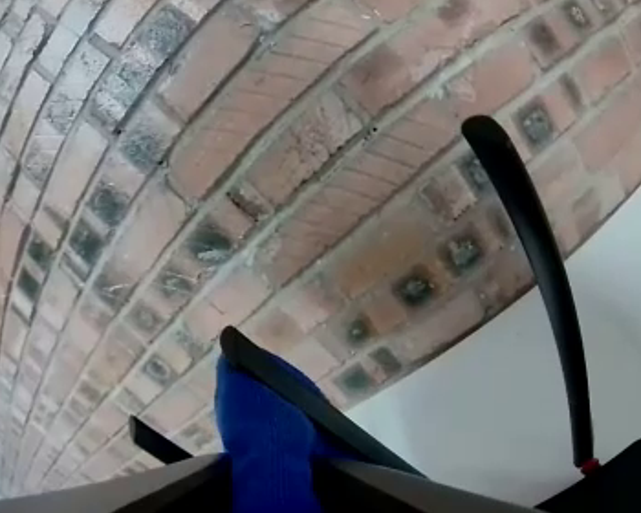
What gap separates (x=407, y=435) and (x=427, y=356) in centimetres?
10.5

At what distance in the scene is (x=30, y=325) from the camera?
1.024 feet

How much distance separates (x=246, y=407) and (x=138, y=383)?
38.9 centimetres

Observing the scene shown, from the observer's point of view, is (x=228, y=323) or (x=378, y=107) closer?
(x=378, y=107)

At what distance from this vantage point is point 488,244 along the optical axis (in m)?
0.29

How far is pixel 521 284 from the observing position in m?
0.31

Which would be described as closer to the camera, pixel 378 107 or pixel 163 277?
pixel 378 107

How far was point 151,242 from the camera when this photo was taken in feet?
0.94

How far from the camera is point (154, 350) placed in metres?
0.33

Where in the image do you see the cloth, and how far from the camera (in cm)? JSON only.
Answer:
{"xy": [268, 479], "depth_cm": 6.7}

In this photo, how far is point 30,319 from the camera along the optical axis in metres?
0.31

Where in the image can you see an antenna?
[541, 259]

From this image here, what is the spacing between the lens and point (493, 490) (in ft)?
0.53

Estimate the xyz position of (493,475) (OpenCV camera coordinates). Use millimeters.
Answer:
(154, 171, 171)

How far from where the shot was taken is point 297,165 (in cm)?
27.2

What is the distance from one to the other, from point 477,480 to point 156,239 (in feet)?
1.32

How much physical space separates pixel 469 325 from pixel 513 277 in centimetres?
7.7

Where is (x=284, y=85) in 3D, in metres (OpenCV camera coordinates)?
(-0.029, -0.164, 0.252)
